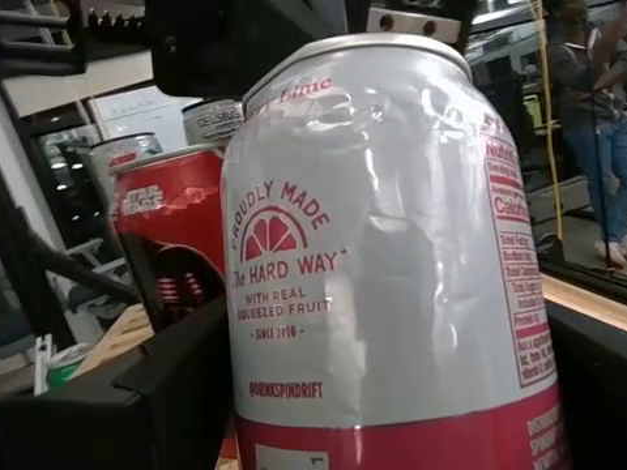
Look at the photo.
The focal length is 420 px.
distance from camera to point x=192, y=183 (millimeters):
145
viewer distance to point x=510, y=435 (millimeters):
63
point x=583, y=62 vs point x=129, y=230 closest:
point x=129, y=230
point x=242, y=360 distance from lens (millimeters):
78
point x=242, y=360 distance from point x=622, y=64 (millimeters):
2949
real distance point x=192, y=183 to point x=583, y=62 (millimeters):
2712
point x=597, y=350 z distance from camera (millimeters):
71
